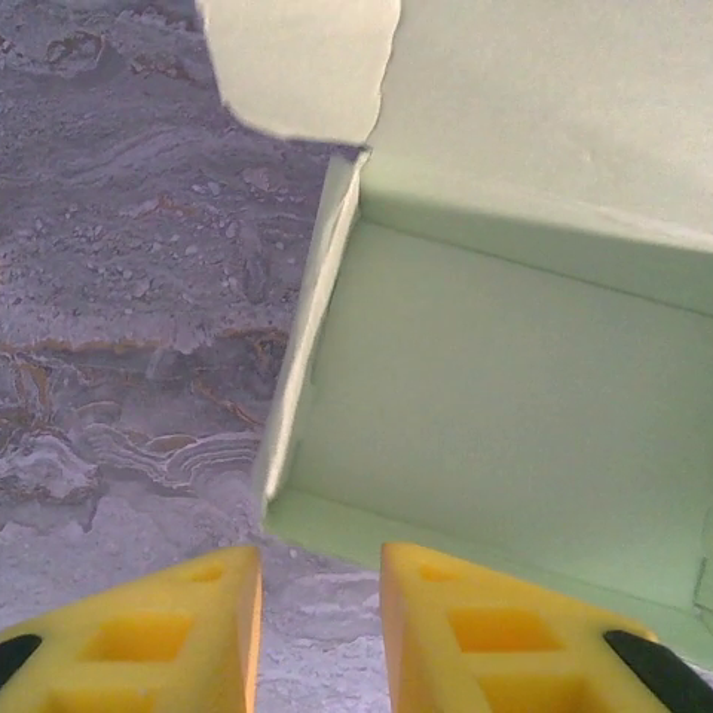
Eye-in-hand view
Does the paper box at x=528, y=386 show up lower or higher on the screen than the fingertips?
Higher.
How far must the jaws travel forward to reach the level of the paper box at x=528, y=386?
4 in.
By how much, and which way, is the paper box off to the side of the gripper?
Right: 3 in.
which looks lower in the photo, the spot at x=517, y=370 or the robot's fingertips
The robot's fingertips.
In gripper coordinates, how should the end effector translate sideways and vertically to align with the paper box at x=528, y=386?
Right: 3 in; down: 1 in.
